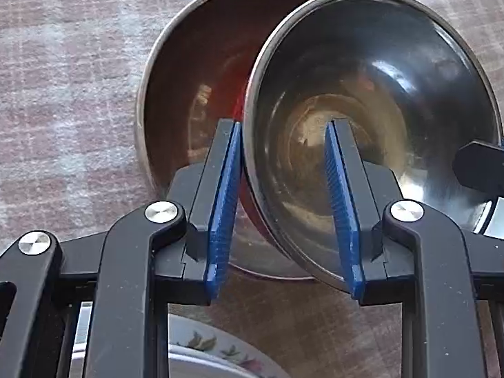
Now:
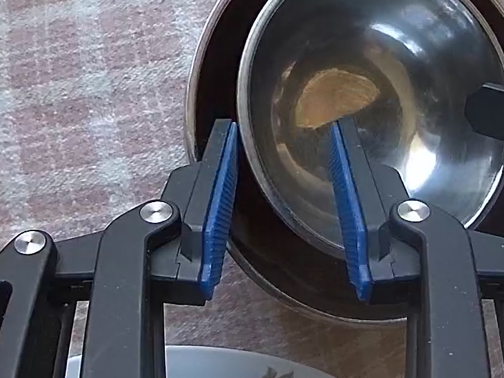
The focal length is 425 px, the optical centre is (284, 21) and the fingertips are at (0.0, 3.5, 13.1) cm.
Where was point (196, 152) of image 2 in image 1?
[147, 154]
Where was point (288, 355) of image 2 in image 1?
[212, 322]
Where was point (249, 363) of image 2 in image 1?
[178, 327]
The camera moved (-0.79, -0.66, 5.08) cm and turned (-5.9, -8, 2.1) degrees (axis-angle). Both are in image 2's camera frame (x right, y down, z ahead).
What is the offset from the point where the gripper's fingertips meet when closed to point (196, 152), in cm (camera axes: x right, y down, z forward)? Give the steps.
Same point in image 1: (147, 154)
Lens distortion: too large to triangulate
Depth by eye ≈ 12.2 cm
Right of the camera ≈ -2.7 cm
Down from the camera ≈ 3.9 cm
Offset = (right, down, depth) - fingertips = (-2.7, 3.9, 12.2) - (0.0, 3.5, 13.1) = (-2.7, 0.4, -0.9) cm
Would the fingertips close on that exact spot? maybe
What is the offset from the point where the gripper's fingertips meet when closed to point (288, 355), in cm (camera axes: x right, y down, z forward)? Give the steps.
Same point in image 1: (212, 322)
Lens distortion: too large to triangulate
Depth by eye ≈ 15.3 cm
Right of the camera ≈ 0.2 cm
Down from the camera ≈ 15.5 cm
Offset = (right, down, depth) - fingertips = (0.2, 15.5, 15.3) - (0.0, 3.5, 13.1) = (0.2, 12.0, 2.2) cm
Would the fingertips close on that exact spot? no
